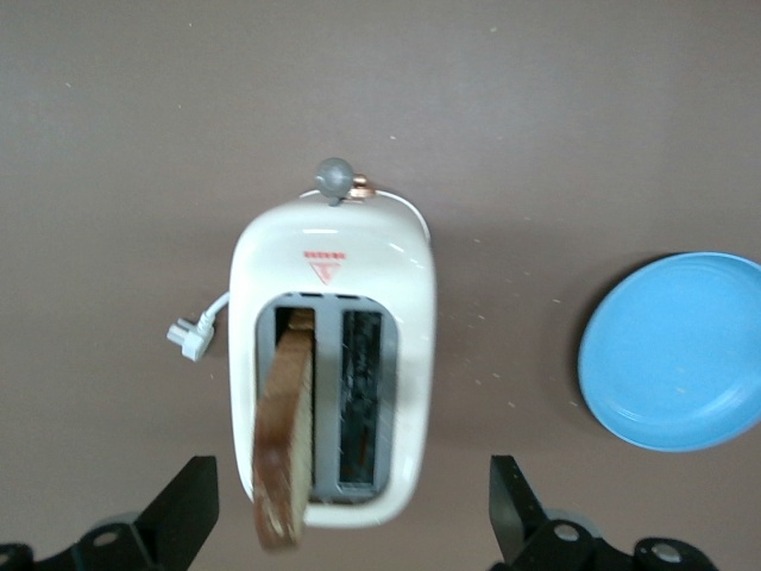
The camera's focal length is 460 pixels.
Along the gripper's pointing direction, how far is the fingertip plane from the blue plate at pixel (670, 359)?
0.276 m.
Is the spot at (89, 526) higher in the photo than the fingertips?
No.
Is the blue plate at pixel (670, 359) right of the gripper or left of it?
Right.
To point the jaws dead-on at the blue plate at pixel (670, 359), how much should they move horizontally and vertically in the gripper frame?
Right 0.286 m / down 0.029 m.
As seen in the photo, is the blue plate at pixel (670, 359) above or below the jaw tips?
Above.
